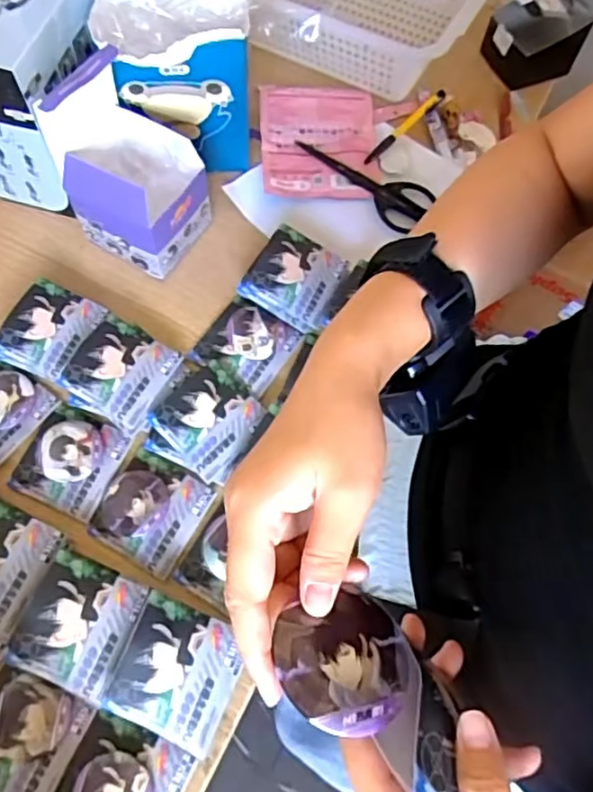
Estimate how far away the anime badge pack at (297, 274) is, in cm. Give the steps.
Opposite edges: (257, 256), (341, 307)
Real size ≈ 9.8 cm
Size in the image = √((341 − 257)² + (307 − 256)²) = 98 px
Focal length ≈ 620 px
Distance = focal length × real size ÷ size in the image = 620 × 9.8 ÷ 98 = 62.0 cm
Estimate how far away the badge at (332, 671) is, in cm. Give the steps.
Opposite edges: (343, 586), (342, 738)
Real size ≈ 6.0 cm
Size in the image = √((343 − 342)² + (738 − 586)²) = 152 px
Distance = focal length × real size ÷ size in the image = 620 × 6.0 ÷ 152 = 24.5 cm
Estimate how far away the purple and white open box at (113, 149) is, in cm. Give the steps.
Opposite edges: (54, 89), (190, 250)
Real size ≈ 20.0 cm
Size in the image = √((190 − 54)² + (250 − 89)²) = 211 px
Distance = focal length × real size ÷ size in the image = 620 × 20.0 ÷ 211 = 58.8 cm
